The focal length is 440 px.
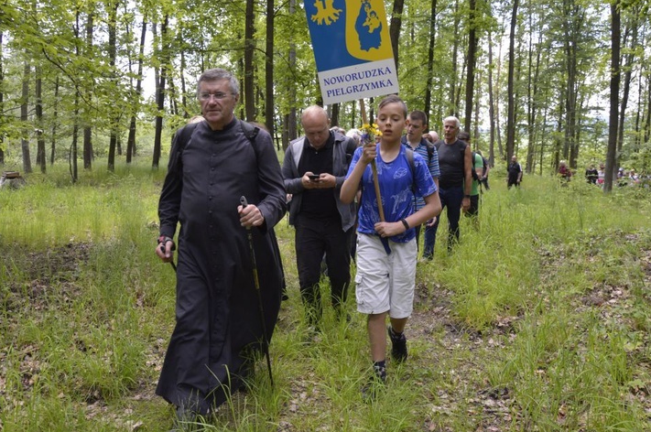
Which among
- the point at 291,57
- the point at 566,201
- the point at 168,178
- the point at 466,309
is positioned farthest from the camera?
the point at 291,57

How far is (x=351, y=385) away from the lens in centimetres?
320

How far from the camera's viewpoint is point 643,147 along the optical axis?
8.28 m

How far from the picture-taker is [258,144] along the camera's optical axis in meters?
3.16

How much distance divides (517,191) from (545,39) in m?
18.9

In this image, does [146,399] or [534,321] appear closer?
[146,399]

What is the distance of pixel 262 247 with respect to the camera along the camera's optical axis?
10.4 ft

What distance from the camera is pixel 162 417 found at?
3058mm

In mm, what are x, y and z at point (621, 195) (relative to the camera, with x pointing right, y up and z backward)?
(6997, 487, -10377)

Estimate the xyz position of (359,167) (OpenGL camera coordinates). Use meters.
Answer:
(0.25, 0.36, -3.23)

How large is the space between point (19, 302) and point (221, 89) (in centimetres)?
348

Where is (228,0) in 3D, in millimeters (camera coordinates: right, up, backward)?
(-2043, 4539, -9347)

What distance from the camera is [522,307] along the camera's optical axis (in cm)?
477

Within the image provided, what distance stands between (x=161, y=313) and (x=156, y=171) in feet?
48.7

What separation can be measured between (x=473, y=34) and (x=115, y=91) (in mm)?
11234

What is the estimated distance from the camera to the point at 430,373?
364 cm

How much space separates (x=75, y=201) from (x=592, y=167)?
1823 cm

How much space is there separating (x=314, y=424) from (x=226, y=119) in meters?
2.15

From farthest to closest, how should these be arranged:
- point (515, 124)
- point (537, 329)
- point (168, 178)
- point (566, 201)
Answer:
point (515, 124)
point (566, 201)
point (537, 329)
point (168, 178)

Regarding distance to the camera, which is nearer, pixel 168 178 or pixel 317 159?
pixel 168 178

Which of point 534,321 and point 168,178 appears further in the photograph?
point 534,321

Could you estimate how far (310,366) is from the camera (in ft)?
12.4

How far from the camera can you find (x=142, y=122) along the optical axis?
9.19 metres
